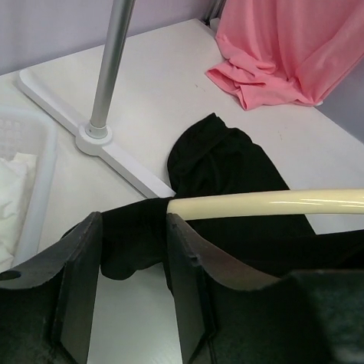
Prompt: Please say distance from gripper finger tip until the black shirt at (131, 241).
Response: Roughly 2.3 centimeters.

